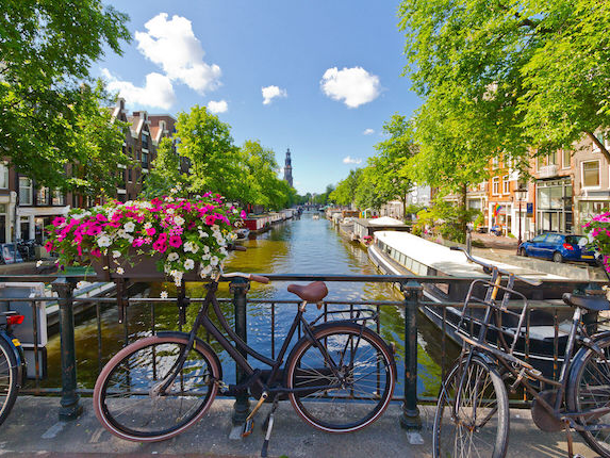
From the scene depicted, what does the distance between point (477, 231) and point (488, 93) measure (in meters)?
24.7

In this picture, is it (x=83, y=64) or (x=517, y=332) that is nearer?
(x=517, y=332)

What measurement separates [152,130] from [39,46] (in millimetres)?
51633

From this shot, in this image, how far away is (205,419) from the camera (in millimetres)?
2636

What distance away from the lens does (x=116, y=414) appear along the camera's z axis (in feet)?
8.60

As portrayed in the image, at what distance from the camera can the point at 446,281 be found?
2758 mm

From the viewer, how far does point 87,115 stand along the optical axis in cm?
1100

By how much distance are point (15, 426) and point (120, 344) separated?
8.73m

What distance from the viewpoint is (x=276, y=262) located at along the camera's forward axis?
24389mm

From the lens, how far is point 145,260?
8.25ft

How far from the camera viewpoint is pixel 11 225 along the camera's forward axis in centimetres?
2221

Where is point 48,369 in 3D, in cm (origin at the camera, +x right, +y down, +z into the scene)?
(-670, 366, 878)

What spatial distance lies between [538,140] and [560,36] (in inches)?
107

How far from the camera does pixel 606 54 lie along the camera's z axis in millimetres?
7616

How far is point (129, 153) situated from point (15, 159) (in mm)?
33086

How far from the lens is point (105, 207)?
8.75 feet

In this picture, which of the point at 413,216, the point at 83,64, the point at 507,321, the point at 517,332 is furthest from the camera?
the point at 413,216

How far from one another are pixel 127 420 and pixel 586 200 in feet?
90.5

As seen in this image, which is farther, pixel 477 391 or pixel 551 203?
pixel 551 203

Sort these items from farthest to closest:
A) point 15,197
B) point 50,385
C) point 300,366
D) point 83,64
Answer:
point 15,197 > point 83,64 > point 50,385 > point 300,366

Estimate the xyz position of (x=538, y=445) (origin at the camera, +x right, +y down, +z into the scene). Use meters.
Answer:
(1.63, 1.51, 2.25)

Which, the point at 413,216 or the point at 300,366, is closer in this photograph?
the point at 300,366

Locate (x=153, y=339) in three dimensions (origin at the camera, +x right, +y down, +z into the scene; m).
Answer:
(-1.09, 0.80, 2.40)
